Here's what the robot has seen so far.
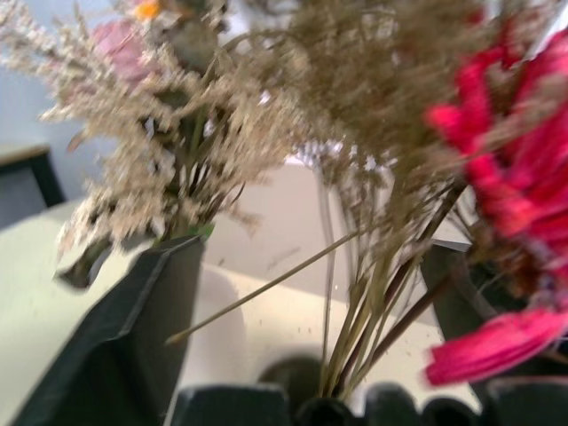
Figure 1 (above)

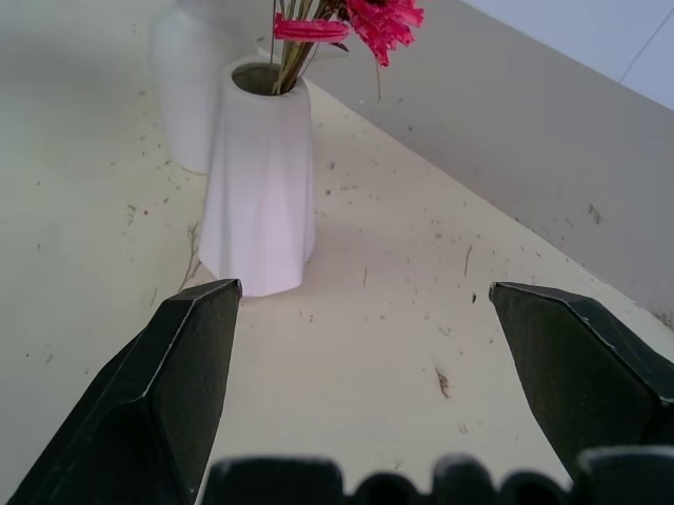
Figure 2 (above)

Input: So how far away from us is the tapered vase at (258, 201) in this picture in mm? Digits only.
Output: 223
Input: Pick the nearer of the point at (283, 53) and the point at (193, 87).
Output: point at (283, 53)
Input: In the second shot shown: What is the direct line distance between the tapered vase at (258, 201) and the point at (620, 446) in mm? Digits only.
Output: 188
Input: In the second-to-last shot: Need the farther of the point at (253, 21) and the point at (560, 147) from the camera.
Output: point at (253, 21)
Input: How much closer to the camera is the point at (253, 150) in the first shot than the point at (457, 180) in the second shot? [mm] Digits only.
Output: 253
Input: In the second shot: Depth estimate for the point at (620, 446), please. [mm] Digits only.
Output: 64
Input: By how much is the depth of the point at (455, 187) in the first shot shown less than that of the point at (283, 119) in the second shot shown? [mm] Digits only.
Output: 115
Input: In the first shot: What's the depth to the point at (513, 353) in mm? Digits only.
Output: 72
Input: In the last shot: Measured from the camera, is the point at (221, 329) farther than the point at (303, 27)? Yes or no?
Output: no
